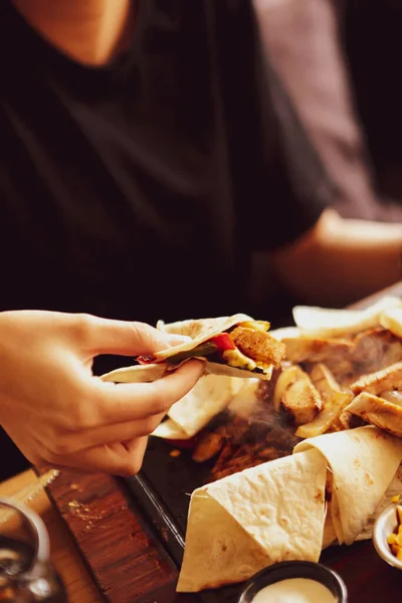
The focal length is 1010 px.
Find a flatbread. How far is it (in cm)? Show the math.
Position in the image: (165, 370)
Edge pixels: (101, 378), (271, 370)
Span in pixels = √((271 - 101)² + (378 - 370)²) = 170 px
Physical span ≈ 12.4 cm
Depth = focal length · physical span / span in pixels = 1010 · 12.4 / 170 = 73.7 cm
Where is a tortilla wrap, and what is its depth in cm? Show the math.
Position in the image: (196, 340)
Edge pixels: (104, 376), (252, 320)
Span in pixels = √((252 - 104)² + (376 - 320)²) = 158 px
Physical span ≈ 11.6 cm
Depth = focal length · physical span / span in pixels = 1010 · 11.6 / 158 = 74.2 cm
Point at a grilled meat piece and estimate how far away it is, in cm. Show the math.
Position in the image: (300, 398)
Edge pixels: (295, 367), (306, 422)
Span in pixels = √((306 - 295)² + (422 - 367)²) = 56 px
Physical span ≈ 4.5 cm
Depth = focal length · physical span / span in pixels = 1010 · 4.5 / 56 = 81.2 cm
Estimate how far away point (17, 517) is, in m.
0.670
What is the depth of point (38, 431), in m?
0.710
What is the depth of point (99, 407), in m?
0.687
